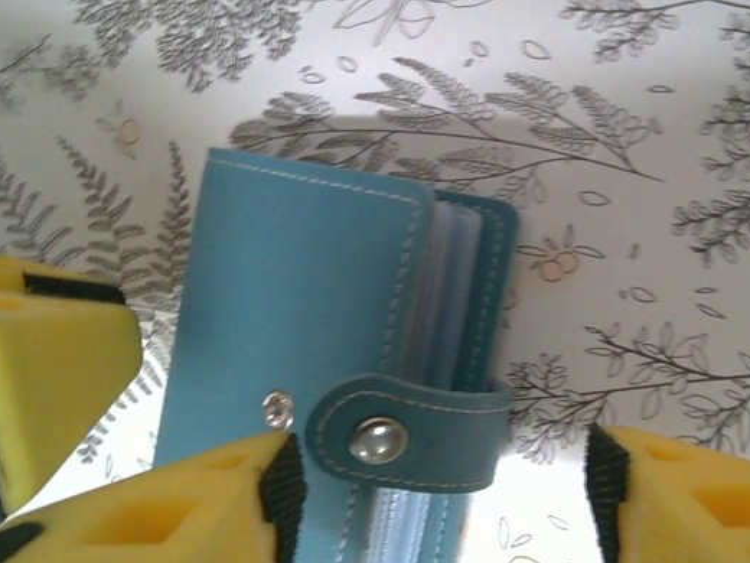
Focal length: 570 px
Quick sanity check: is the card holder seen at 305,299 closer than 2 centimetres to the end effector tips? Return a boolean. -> False
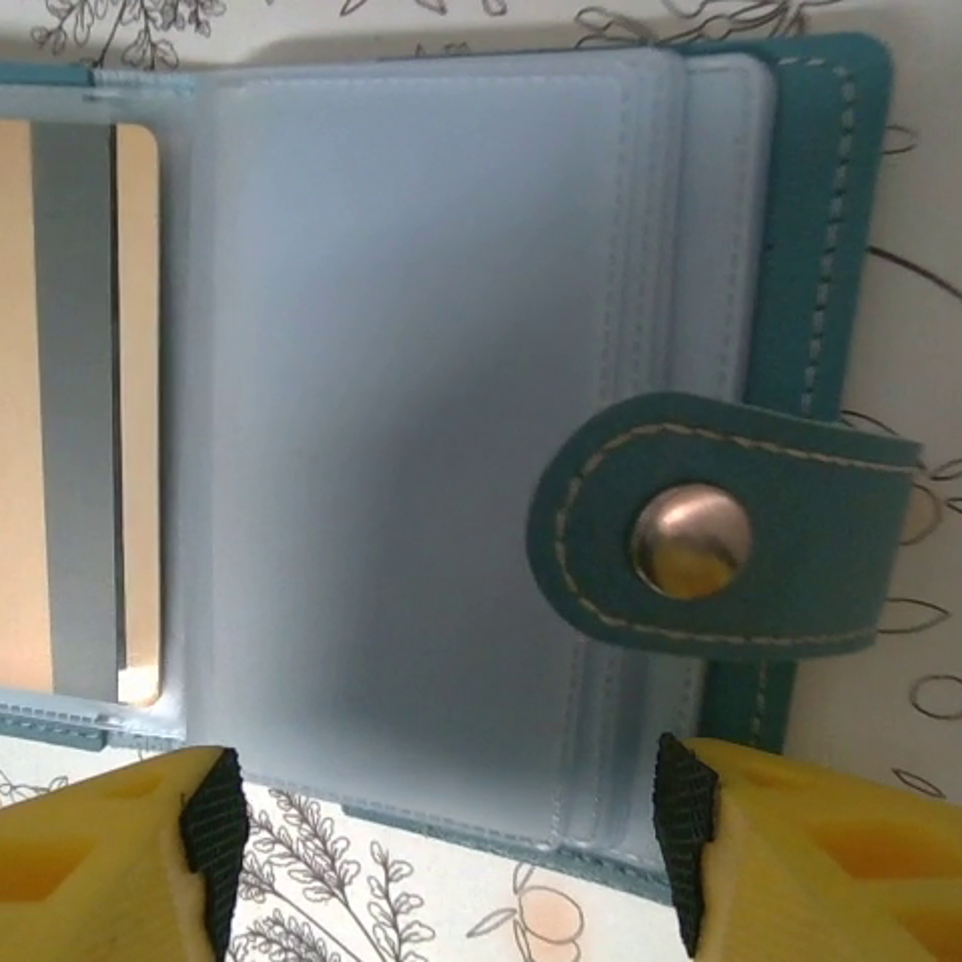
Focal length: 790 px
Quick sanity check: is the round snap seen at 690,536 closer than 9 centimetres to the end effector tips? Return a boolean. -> True
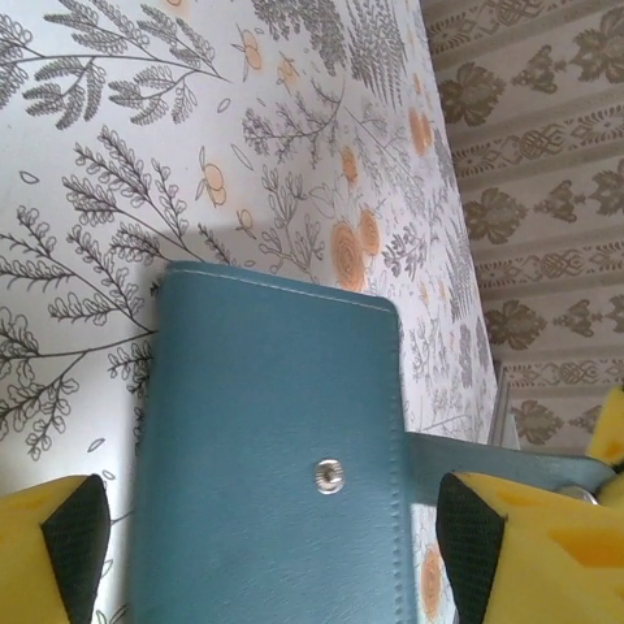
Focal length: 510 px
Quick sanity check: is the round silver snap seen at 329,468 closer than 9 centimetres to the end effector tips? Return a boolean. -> True
